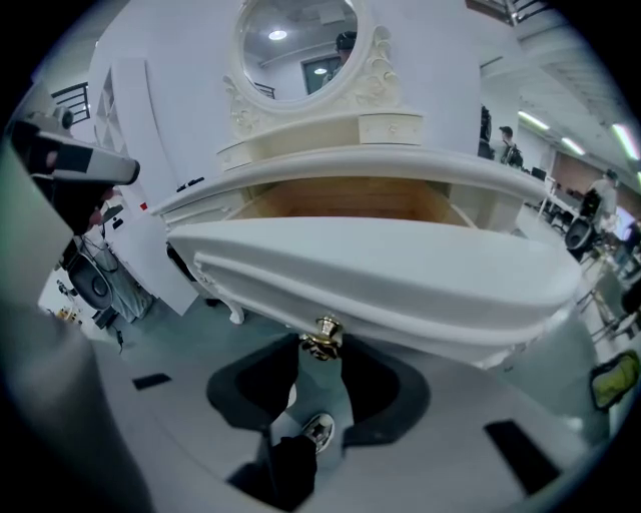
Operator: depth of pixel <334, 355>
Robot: 89 millimeters
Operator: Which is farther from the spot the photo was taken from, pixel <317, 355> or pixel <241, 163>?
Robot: Pixel <241, 163>
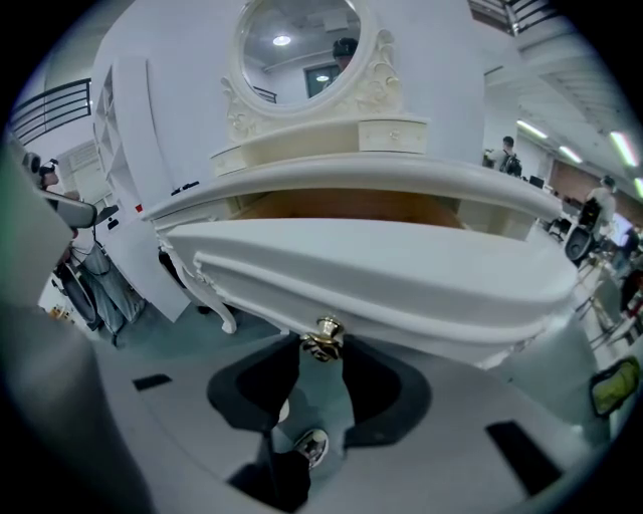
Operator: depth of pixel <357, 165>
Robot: 115 millimeters
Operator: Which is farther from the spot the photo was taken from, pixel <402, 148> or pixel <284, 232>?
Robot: Pixel <402, 148>
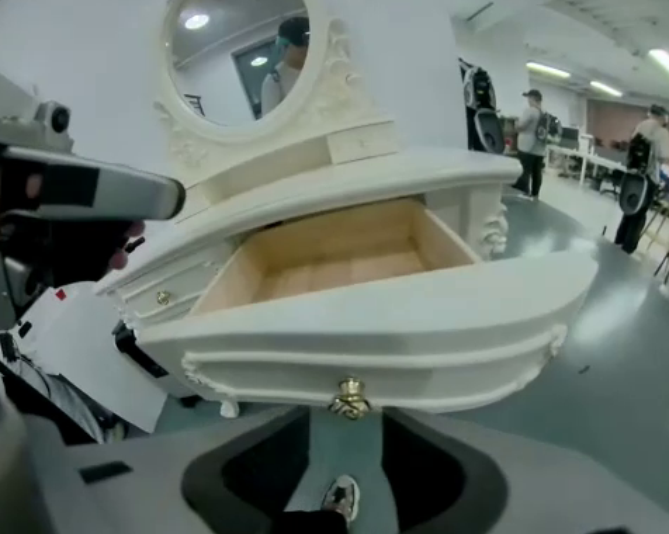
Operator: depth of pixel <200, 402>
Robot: 824 millimeters
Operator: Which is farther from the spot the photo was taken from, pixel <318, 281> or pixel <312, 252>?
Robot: Pixel <312, 252>
